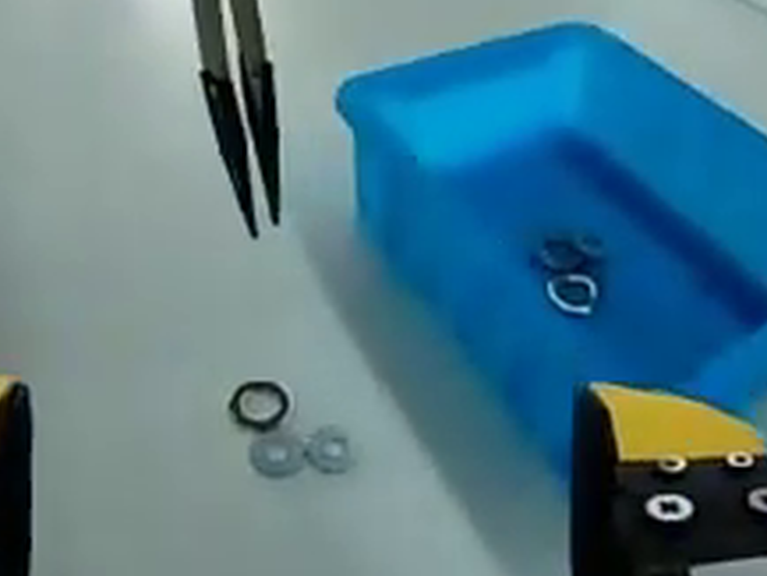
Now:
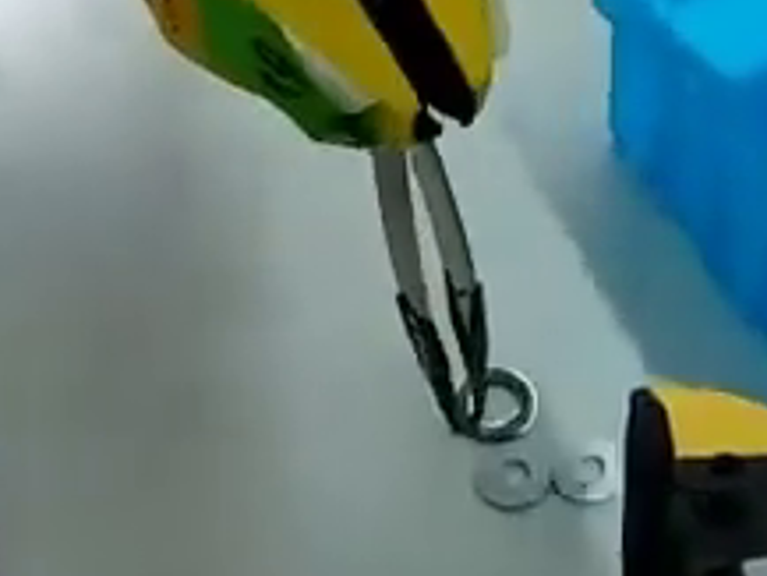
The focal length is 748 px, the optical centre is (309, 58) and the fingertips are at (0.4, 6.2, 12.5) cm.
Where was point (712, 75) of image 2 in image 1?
[426, 166]
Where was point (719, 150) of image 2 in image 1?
[432, 222]
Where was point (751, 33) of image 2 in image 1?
[474, 127]
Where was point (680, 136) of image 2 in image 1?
[403, 212]
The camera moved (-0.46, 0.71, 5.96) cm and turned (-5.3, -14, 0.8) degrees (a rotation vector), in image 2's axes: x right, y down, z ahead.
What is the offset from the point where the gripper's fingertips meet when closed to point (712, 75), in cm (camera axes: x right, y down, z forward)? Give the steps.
In image 1: (426, 166)
Lens distortion: too large to triangulate
Depth ≈ 14.8 cm
Right of the camera ≈ 8.9 cm
Down from the camera ≈ 0.4 cm
From the fingertips = (right, down, depth) − fingertips = (8.9, 0.4, 14.8) − (0.4, 6.2, 12.5) = (8.5, -5.8, 2.3) cm
Between the fingers? no
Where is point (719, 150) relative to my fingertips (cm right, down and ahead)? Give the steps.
In image 1: (432, 222)
Lens distortion: too large to triangulate
Depth ≈ 15.2 cm
Right of the camera ≈ 9.4 cm
Down from the camera ≈ 2.1 cm
From the fingertips = (right, down, depth) − fingertips = (9.4, 2.1, 15.2) − (0.4, 6.2, 12.5) = (9.0, -4.1, 2.7) cm
Between the fingers? no
